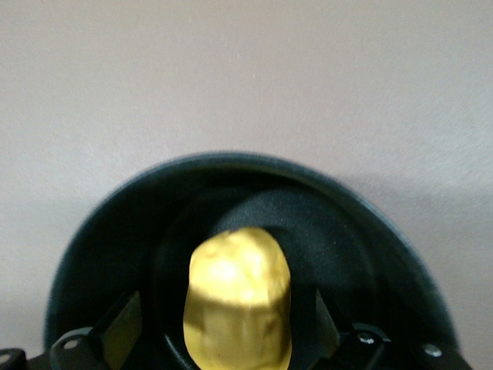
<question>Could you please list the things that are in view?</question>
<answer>A yellow potato-like object, a dark round container, black gripper fingers and a light greyish surface.</answer>
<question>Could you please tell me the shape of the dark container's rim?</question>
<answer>Round and curved</answer>
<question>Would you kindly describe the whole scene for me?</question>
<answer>A dark round container sits on a plain, light greyish surface, with a yellow, rounded lump that looks like a peeled potato in it or over it. The black jaws of a gripper reach in from the bottom edge on either side of the yellow object.</answer>
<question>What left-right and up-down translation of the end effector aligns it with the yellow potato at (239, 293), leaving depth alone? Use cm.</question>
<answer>0.6 cm right, then 0.5 cm up.</answer>
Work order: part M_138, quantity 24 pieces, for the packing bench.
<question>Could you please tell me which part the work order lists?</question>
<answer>The work order lists part M_138.</answer>
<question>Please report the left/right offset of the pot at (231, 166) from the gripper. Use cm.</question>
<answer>0.2 cm right.</answer>
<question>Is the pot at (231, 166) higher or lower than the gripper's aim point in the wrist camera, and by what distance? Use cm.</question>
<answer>7.1 cm up.</answer>
